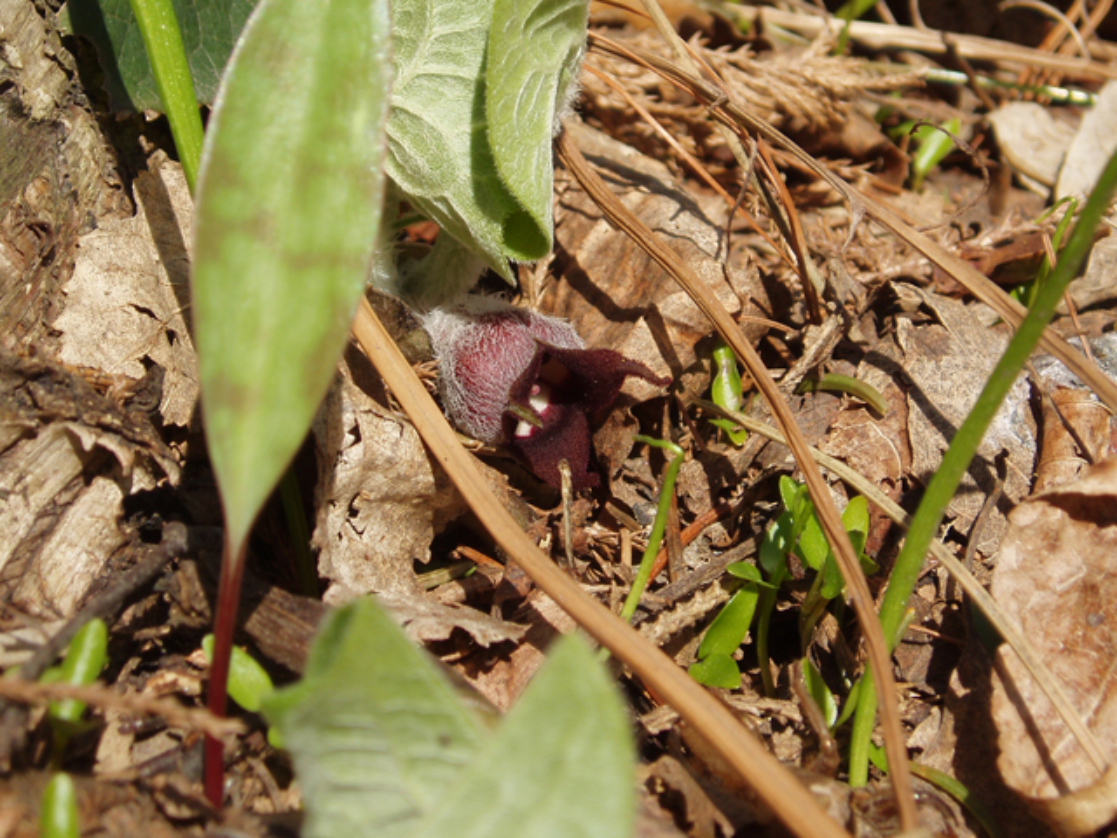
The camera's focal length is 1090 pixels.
what is distance of point x=728, y=512 to the camera
Around 0.151 m.
For point x=105, y=308 and point x=397, y=655, how much farther from the camera is the first?
Around 0.048 m.
Give the depth of the dark maroon flower at x=526, y=383 relative to the camera.
Around 0.144 m.
Range to the small green sprout at x=812, y=556?
Around 0.132 m.
I want to know how far the green shoot at x=655, y=524 is from the camera.
Around 0.132 m.
How long would a straight line from the green shoot at x=655, y=524 to the small green sprout at x=812, y=556 be?
Around 0.019 m.
Find the distance between point x=728, y=512 and the dark maroon flower at x=526, y=383.
Around 0.034 m.
Based on this photo, what's the distance between point x=105, y=308 and point x=397, y=655?
Around 0.073 m.
